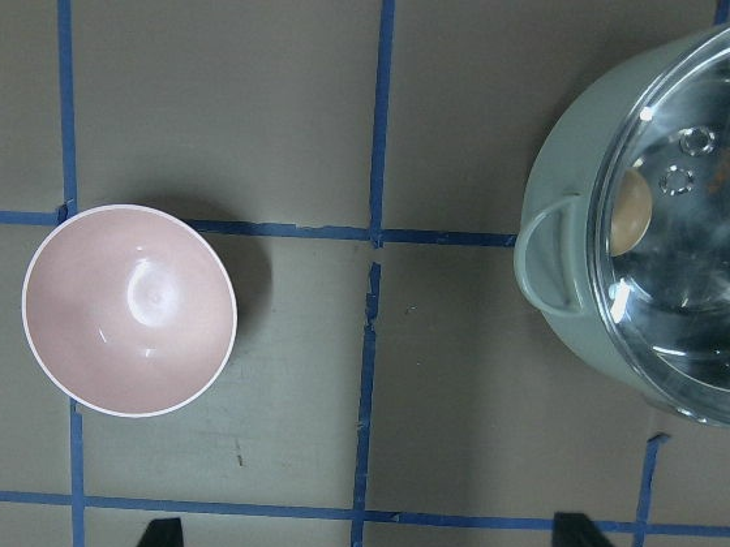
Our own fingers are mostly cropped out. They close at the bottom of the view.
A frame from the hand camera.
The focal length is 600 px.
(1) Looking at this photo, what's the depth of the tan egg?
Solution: 0.391 m.
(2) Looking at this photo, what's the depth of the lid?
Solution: 0.428 m.
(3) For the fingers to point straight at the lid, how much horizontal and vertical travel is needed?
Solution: 0.228 m right / 0.084 m up.
